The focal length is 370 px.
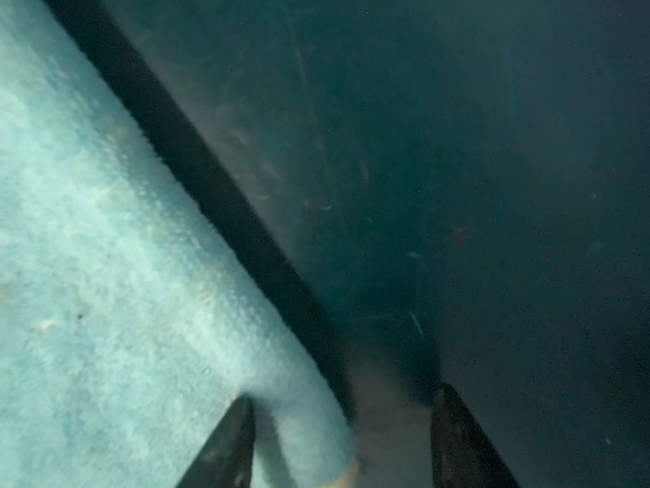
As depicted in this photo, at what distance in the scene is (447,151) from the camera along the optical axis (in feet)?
0.26

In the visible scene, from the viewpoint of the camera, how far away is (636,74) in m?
0.07

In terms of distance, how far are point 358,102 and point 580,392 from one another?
0.09 m

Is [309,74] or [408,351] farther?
[408,351]

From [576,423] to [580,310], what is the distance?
3.1 cm

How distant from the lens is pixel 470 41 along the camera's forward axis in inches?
2.83

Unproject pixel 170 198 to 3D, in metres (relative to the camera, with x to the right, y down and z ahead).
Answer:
(-0.035, -0.010, 0.082)

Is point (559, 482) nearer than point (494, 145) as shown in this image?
No

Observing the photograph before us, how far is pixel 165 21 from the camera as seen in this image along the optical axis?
7.2 centimetres

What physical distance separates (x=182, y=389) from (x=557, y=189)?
0.10 metres

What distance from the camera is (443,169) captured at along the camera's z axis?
81 millimetres

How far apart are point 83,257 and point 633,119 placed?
12.3cm

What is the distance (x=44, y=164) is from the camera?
75 mm

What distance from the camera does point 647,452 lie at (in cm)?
10.3

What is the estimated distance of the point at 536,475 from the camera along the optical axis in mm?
107

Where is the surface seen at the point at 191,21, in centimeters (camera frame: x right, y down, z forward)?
(-2.8, -4.3, 7.3)

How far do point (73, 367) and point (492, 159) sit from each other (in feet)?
0.35

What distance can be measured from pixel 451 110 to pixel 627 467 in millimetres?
103

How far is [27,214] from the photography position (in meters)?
0.08

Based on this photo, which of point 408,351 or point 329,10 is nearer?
point 329,10

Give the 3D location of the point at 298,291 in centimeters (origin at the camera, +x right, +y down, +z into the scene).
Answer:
(-0.6, 1.0, 9.2)
